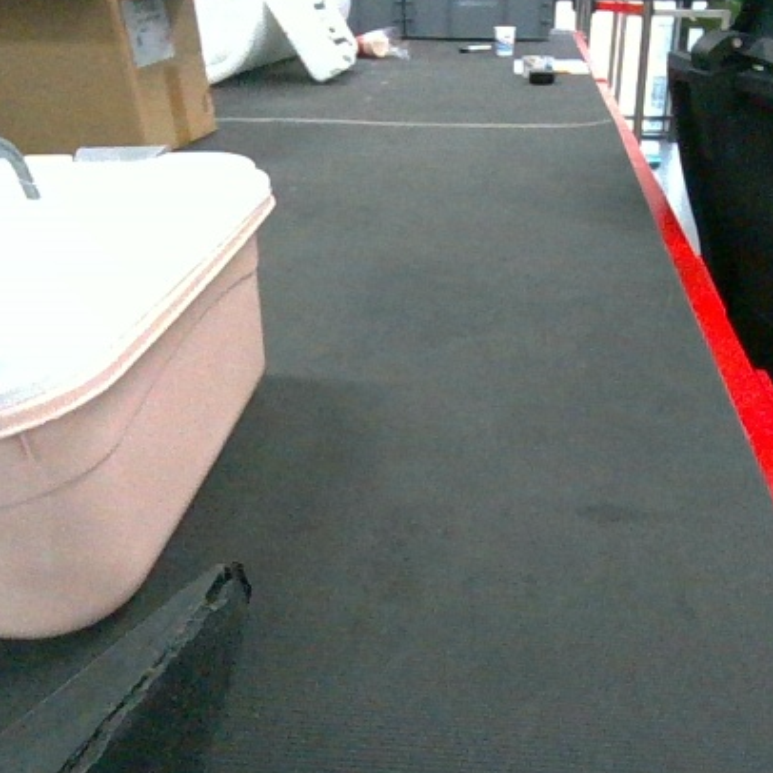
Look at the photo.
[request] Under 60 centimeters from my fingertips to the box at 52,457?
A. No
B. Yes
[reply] B. Yes
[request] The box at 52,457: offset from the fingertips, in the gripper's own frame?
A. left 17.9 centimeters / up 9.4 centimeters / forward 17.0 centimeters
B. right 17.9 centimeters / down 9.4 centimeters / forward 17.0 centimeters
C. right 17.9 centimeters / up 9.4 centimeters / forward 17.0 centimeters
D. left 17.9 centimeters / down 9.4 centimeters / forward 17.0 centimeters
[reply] D. left 17.9 centimeters / down 9.4 centimeters / forward 17.0 centimeters
